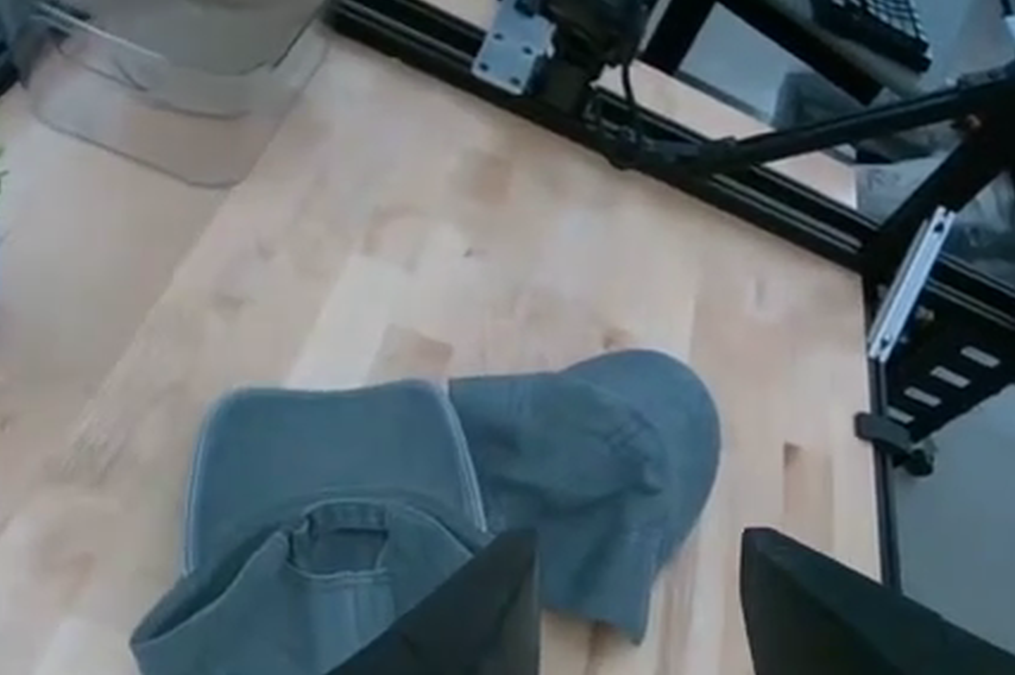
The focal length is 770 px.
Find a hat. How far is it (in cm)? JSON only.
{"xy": [333, 526], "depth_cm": 44.5}
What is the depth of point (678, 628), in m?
0.515
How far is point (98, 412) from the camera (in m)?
0.443
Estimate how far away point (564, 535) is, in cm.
50.0
